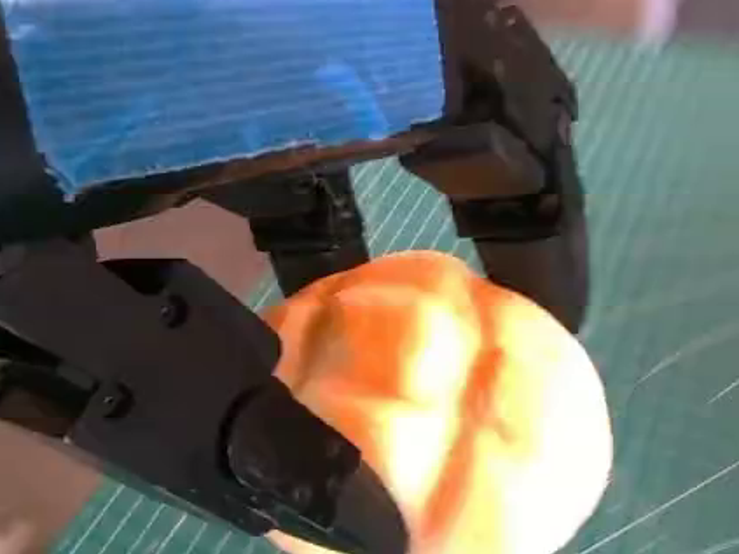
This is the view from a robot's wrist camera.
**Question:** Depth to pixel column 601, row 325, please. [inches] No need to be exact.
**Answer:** 10 inches.

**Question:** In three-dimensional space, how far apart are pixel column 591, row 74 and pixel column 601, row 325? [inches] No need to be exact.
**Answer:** 7 inches.

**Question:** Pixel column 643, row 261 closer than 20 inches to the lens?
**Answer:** Yes.

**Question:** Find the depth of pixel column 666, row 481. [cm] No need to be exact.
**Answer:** 21 centimetres.

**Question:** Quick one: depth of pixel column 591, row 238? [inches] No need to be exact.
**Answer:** 11 inches.

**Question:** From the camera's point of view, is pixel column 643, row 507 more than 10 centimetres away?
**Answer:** Yes.

